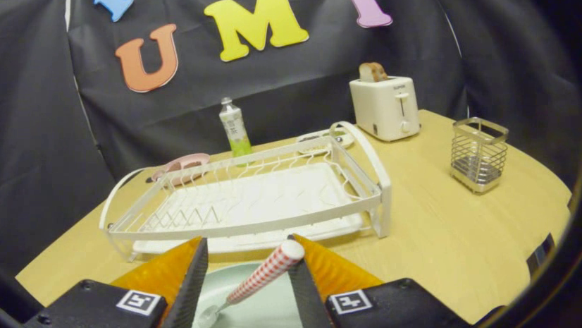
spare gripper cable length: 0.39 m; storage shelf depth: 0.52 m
please estimate depth for the white toaster at (385,106)
(Unit: cm) Use a full sentence. The camera sees the white toaster at (385,106) at a depth of 50.4 cm.
Tell me the distance from the viewpoint to the green-labelled bottle at (234,129). (Unit: cm) Use a full sentence. The depth of the green-labelled bottle at (234,129) is 58.1 cm.
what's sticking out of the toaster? a slice of bread
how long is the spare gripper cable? 0.39 m
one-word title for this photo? Kitchenware
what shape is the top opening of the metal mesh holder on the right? roughly square
